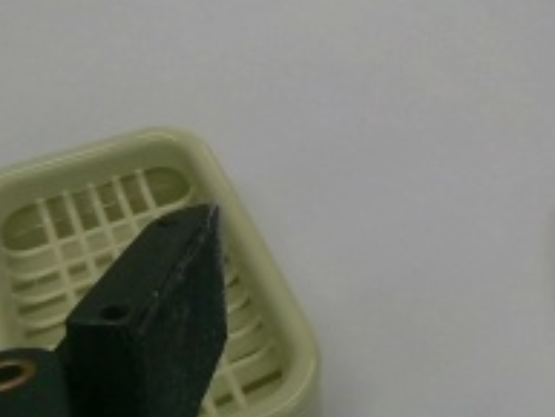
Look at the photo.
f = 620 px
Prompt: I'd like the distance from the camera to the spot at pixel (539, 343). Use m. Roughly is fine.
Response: 0.21 meters.

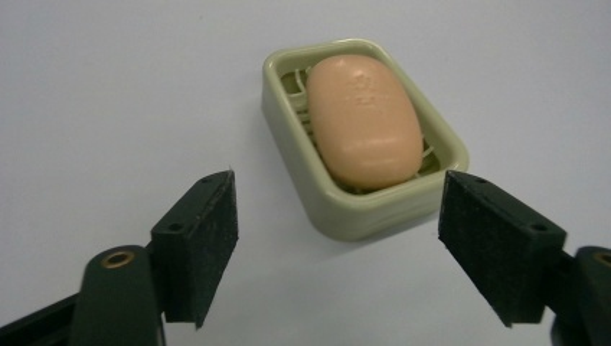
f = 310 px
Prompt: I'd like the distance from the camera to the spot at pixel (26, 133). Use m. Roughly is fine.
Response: 0.18 meters.

